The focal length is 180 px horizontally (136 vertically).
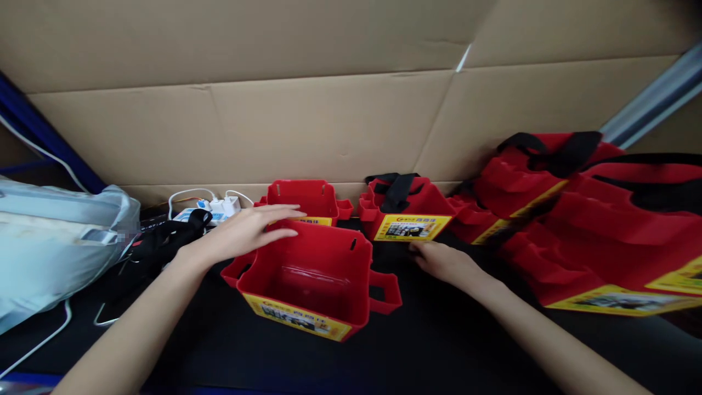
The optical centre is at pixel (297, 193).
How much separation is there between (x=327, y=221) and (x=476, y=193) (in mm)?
332

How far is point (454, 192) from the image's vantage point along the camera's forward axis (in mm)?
417

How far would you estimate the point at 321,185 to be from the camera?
0.404m

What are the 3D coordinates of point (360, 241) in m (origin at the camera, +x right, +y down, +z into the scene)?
(0.086, 0.087, 0.241)

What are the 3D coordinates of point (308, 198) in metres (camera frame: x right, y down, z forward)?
(0.025, 0.014, 0.421)

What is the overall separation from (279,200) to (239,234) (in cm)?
23.6

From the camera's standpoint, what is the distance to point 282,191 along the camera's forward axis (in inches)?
16.42

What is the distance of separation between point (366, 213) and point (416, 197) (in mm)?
169

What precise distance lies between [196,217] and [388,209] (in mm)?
451

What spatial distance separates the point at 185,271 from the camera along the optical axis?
18.0cm

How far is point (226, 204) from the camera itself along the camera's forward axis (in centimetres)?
45.1

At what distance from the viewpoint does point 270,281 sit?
12.61 inches

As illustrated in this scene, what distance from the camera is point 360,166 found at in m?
0.403

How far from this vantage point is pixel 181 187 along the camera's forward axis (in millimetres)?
470

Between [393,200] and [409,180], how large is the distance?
69mm

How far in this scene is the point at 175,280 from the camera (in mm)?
180

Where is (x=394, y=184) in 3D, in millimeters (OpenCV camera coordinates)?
(215, -26, 387)
